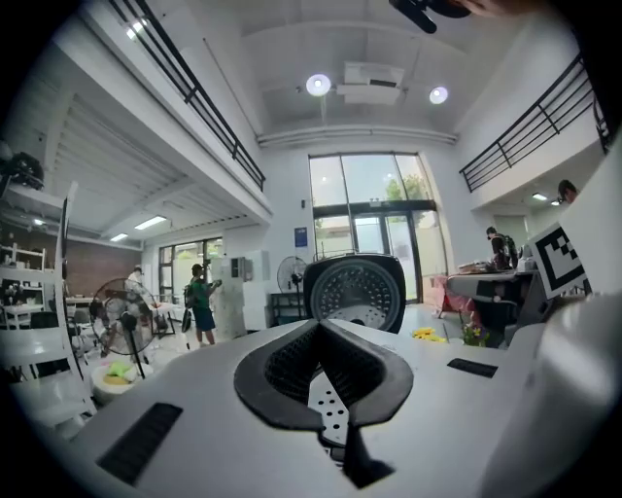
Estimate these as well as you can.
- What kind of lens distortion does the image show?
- Strong fisheye distortion with dark corners
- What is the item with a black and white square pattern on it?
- A printed marker tag
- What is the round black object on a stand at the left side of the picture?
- A fan
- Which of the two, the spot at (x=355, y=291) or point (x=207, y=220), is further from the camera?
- Point (x=207, y=220).
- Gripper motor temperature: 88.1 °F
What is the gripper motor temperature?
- The gripper motor temperature is 88.1 °F.
